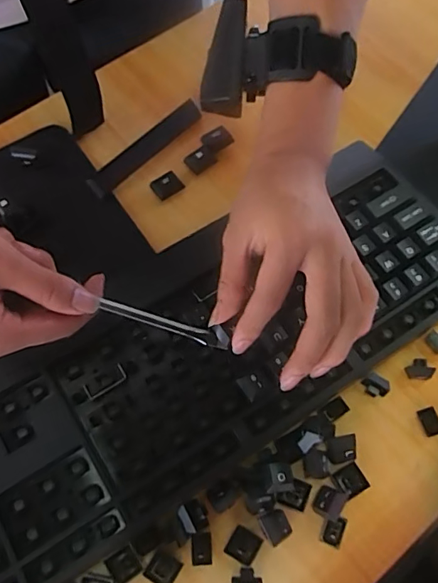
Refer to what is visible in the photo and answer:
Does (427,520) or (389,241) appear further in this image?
(389,241)

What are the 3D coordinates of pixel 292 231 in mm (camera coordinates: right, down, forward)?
(41, -34, 275)

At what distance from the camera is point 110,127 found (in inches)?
16.70

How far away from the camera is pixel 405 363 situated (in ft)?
1.083

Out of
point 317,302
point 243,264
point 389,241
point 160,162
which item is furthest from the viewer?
point 160,162

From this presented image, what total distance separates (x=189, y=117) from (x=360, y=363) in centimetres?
25.0

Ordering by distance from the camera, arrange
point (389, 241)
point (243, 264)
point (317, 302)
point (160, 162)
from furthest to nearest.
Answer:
point (160, 162)
point (389, 241)
point (243, 264)
point (317, 302)

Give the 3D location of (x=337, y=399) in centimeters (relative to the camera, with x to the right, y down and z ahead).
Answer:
(7.8, 7.1, 31.4)

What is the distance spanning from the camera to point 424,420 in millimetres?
305

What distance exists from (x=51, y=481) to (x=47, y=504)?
0.013 meters

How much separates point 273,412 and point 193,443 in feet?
0.177

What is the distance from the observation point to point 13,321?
0.905ft

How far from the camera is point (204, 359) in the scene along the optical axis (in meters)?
0.321

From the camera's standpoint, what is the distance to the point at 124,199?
0.391 m

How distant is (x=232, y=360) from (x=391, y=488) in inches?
5.06

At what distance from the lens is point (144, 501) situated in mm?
286

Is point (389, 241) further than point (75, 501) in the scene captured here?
Yes

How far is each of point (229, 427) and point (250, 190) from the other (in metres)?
0.151

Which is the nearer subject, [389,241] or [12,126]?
[389,241]

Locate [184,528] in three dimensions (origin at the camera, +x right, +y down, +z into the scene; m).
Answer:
(-0.020, 0.140, 0.280)

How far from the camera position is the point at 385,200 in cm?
35.5

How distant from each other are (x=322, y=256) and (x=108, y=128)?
0.790 ft

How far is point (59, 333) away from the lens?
0.295 meters
